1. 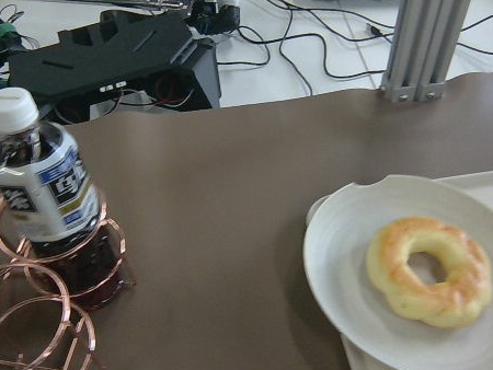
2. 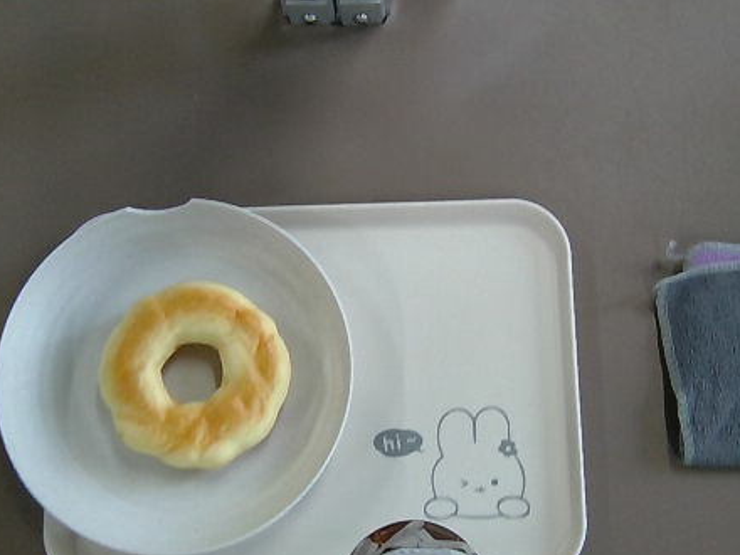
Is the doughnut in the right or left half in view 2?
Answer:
Left.
